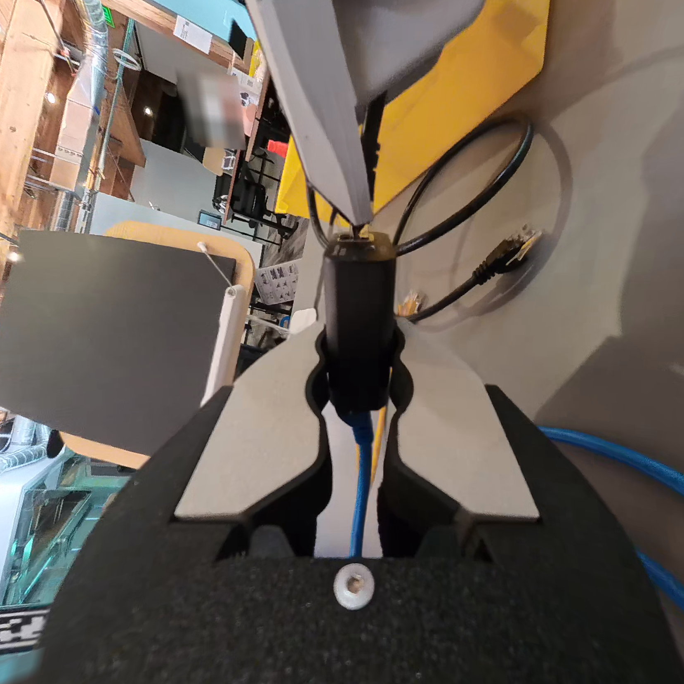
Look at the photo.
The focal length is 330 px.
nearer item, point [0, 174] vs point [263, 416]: Point [263, 416].
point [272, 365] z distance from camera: 10.3 centimeters.
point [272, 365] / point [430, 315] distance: 17.8 centimeters.
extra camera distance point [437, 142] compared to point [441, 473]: 19.9 centimeters.
